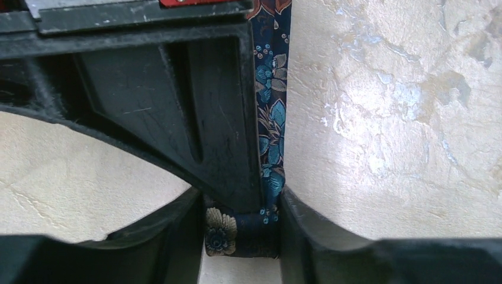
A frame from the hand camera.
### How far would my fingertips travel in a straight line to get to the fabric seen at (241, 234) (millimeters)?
~29 mm

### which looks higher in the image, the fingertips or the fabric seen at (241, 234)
the fingertips

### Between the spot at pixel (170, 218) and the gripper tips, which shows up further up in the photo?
the gripper tips

